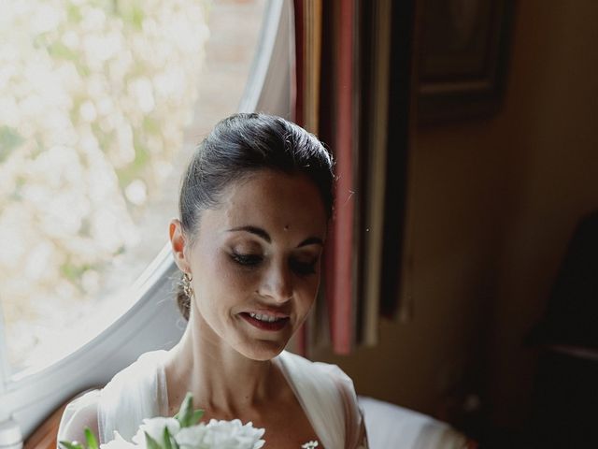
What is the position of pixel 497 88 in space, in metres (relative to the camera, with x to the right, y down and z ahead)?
(0.67, -0.46, 2.01)

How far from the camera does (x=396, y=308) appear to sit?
1496mm

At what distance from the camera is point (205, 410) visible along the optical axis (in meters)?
0.79

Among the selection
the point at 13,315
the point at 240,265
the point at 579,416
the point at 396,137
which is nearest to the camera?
the point at 240,265

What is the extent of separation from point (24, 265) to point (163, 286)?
227 millimetres

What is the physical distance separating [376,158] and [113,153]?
517mm

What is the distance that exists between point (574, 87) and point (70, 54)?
1831mm

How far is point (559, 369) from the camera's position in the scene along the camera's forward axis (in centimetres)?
181

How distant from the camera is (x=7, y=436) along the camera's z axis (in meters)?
0.84

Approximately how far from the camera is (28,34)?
0.93 meters

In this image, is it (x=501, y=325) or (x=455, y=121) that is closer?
(x=455, y=121)

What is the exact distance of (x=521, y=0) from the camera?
2.12 meters

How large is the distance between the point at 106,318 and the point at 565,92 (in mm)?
1878

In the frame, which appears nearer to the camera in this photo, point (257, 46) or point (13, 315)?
point (13, 315)

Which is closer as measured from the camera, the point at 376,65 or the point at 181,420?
the point at 181,420

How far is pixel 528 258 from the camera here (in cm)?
237

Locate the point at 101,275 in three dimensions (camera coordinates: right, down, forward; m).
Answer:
(-0.36, 0.09, 1.10)

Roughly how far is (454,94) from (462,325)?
94 cm

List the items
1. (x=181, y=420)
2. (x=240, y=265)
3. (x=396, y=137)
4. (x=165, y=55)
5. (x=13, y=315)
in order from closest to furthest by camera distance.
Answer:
(x=181, y=420), (x=240, y=265), (x=13, y=315), (x=165, y=55), (x=396, y=137)

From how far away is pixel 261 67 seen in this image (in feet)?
3.87

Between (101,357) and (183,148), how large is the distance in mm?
405

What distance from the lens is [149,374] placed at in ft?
2.57

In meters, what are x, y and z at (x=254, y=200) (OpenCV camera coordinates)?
(-0.05, -0.03, 0.70)
